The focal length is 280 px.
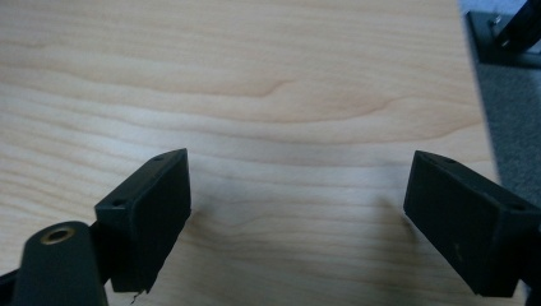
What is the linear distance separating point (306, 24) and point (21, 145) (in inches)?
5.98

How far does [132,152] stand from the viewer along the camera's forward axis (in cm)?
11.7

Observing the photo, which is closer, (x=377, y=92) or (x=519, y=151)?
(x=377, y=92)

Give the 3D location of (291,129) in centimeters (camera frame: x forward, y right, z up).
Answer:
(12.2, 0.9, 1.0)

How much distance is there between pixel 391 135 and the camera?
120 millimetres

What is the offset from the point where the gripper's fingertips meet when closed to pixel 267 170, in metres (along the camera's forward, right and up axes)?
(0.000, -0.010, -0.001)

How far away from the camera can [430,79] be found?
136 mm

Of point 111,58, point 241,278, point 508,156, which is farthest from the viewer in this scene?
point 508,156

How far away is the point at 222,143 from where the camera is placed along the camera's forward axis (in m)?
0.119

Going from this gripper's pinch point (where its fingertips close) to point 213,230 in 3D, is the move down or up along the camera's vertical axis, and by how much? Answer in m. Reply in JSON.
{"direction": "down", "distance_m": 0.022}

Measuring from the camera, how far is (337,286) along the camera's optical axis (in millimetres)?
92

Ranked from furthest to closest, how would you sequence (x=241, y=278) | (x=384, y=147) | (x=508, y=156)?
(x=508, y=156), (x=384, y=147), (x=241, y=278)

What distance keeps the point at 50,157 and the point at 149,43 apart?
0.249 ft

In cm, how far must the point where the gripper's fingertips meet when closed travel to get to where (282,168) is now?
0.4

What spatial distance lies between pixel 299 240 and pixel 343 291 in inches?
0.85

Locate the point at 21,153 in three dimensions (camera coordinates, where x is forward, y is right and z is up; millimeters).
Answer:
(117, -106, 0)

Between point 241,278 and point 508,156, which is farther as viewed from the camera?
point 508,156

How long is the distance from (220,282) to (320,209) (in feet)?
0.143

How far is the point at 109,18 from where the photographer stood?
0.163 m

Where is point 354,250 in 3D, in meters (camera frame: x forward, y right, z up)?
(0.097, 0.030, -0.034)

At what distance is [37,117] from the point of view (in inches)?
4.98

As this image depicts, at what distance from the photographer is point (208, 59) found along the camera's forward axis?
145 millimetres

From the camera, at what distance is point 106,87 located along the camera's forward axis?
136mm

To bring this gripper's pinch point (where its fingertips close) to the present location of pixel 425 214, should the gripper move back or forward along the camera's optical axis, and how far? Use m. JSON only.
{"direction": "back", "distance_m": 0.030}

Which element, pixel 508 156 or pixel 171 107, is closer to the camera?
pixel 171 107

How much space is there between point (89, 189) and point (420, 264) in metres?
0.126

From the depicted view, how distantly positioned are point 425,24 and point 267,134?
0.117m
